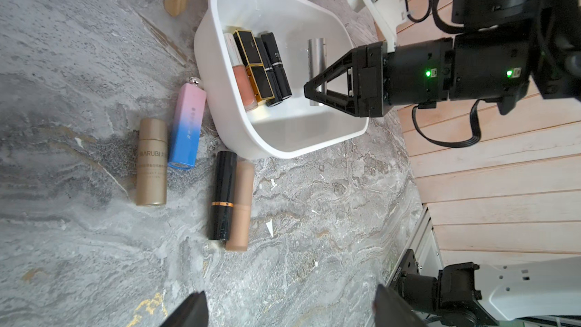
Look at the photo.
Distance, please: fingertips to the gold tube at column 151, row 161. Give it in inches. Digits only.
5.6
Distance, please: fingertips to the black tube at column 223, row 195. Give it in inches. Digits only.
5.4
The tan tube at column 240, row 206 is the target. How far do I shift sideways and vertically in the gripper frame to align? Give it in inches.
1.9 left; 1.7 down
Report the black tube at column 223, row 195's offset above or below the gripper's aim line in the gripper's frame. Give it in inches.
1.2 down
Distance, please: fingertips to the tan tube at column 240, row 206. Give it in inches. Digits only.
5.4
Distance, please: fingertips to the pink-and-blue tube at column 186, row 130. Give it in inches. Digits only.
6.1
